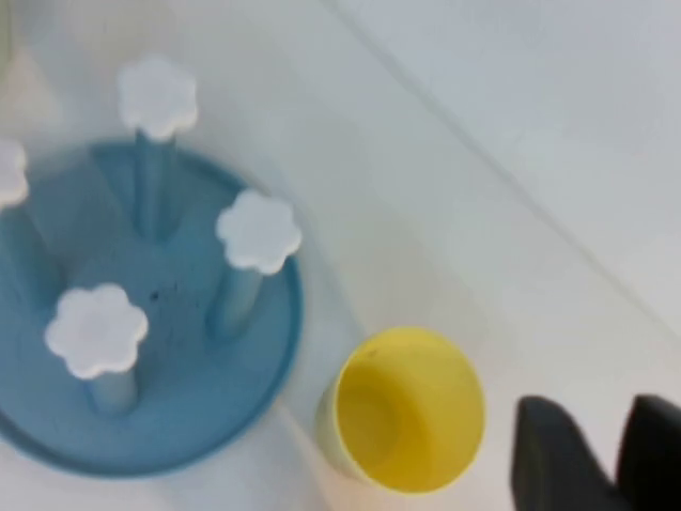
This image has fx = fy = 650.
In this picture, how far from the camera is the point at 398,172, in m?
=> About 0.455m.
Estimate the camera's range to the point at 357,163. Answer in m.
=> About 0.448m.
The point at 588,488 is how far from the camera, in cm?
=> About 8.5cm.
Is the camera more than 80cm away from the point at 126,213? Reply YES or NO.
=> NO.
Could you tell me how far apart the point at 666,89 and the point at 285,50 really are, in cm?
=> About 24.5cm.
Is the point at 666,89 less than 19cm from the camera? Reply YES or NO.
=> NO.
